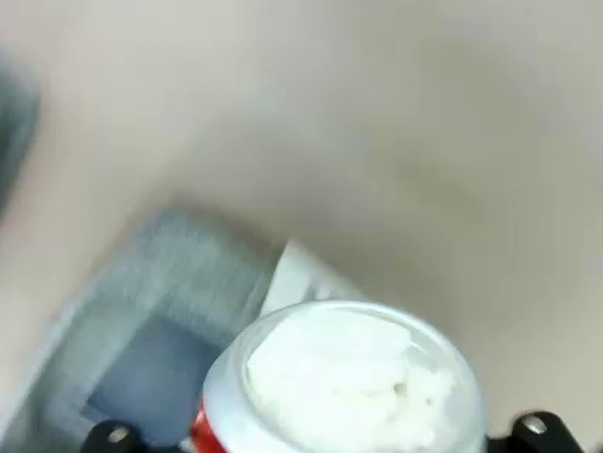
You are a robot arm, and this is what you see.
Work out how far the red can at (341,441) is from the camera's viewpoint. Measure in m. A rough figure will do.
0.09
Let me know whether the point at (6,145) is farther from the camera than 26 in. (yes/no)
no
